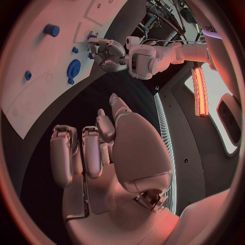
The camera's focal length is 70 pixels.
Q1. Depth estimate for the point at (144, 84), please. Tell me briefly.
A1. 279 centimeters, roughly.

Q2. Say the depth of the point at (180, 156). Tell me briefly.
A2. About 104 centimeters from the camera.

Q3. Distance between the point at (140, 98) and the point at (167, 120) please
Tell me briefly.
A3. Approximately 96 centimeters.

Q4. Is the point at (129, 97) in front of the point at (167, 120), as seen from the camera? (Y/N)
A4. Y

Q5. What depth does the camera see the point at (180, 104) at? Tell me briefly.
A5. Estimated at 152 centimeters.

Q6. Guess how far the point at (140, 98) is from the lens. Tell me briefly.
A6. Around 176 centimeters.

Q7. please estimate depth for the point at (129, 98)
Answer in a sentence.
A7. It's about 135 centimeters away.

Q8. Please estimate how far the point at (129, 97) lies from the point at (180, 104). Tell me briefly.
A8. Around 151 centimeters, point to point.

